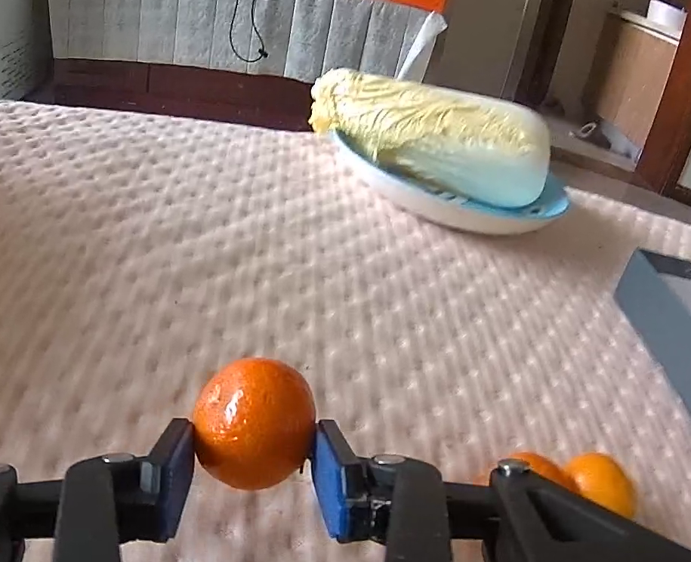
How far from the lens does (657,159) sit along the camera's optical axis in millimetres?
2490

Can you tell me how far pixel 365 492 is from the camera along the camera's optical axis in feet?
0.347

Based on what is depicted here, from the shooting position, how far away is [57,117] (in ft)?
1.422

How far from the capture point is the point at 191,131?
0.461m

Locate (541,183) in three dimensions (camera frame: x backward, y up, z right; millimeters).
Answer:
(-431, 78, 159)

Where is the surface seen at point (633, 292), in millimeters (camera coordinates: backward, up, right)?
(-368, -6, 209)

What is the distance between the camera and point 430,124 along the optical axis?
1.364 feet

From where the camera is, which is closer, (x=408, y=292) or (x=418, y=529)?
(x=418, y=529)

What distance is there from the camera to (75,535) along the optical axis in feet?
0.219

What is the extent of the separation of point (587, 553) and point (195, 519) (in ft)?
0.478

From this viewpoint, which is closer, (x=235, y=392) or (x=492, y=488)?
(x=492, y=488)

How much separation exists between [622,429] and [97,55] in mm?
1763

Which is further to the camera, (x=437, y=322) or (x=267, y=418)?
(x=437, y=322)

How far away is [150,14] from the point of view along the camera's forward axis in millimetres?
1500

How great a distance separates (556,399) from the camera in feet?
0.916

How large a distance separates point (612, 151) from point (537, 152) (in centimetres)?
287.3

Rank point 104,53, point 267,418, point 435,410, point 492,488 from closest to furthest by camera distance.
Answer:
point 492,488
point 267,418
point 435,410
point 104,53

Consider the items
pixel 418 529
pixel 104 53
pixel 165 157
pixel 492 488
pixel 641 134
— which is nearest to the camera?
pixel 418 529

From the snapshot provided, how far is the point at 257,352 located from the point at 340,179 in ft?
0.712

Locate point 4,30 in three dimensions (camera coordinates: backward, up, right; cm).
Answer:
(-135.6, 78.2, -99.6)

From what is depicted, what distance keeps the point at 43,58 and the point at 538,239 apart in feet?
6.402

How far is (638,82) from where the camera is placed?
9.186 ft

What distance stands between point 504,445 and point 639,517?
79mm
